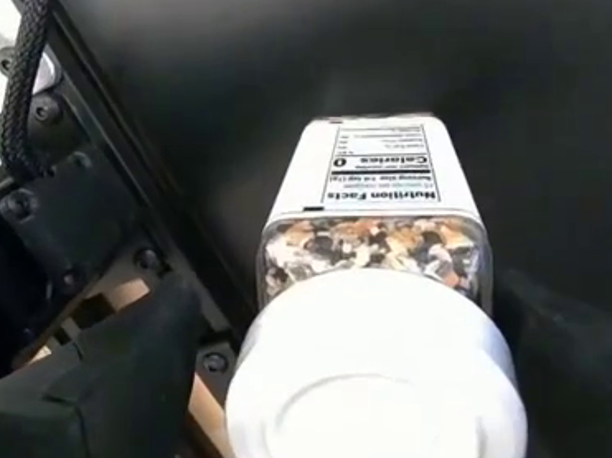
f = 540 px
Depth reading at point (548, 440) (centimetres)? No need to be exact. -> 9
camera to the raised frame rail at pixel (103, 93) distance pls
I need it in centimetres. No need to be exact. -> 17
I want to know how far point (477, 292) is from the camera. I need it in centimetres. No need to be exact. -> 9
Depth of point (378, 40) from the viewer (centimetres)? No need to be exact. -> 16
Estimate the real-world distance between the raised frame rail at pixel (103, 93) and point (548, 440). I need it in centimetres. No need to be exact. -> 15
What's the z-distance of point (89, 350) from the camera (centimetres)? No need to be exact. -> 7
